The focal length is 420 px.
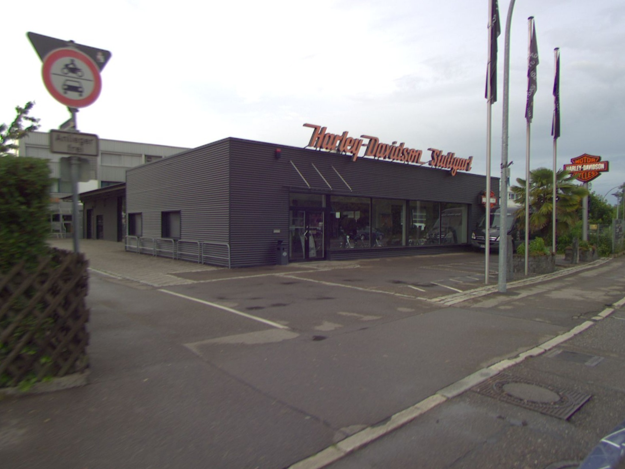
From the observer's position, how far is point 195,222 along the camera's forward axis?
16257 mm

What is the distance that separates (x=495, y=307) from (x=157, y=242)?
1516cm

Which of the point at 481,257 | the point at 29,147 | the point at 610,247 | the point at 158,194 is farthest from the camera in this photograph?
the point at 29,147

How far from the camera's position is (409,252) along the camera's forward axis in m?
21.2

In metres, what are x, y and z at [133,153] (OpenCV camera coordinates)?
(-21.26, -9.26, 48.56)

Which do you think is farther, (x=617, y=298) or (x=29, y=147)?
(x=29, y=147)

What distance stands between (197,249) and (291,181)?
14.6 feet

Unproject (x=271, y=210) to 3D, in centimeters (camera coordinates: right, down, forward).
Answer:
(-154, -86, 1554)

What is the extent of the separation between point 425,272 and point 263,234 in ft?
18.4

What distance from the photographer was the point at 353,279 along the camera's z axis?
1183 centimetres

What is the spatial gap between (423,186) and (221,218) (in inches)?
449

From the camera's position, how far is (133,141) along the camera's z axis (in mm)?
48469

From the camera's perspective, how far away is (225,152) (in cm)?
1455

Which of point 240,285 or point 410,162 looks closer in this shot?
point 240,285

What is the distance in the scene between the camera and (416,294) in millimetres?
9496

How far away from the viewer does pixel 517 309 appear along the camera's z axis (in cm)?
823

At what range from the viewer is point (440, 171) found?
22830 millimetres

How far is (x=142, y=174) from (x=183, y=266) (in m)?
8.17

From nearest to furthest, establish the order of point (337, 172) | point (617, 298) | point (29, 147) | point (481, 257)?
point (617, 298)
point (337, 172)
point (481, 257)
point (29, 147)

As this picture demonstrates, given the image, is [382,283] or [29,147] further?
[29,147]

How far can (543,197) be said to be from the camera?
18.7 m

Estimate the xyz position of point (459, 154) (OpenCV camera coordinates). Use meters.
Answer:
(7.68, -4.05, 23.23)

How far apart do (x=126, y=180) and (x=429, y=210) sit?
59.7ft
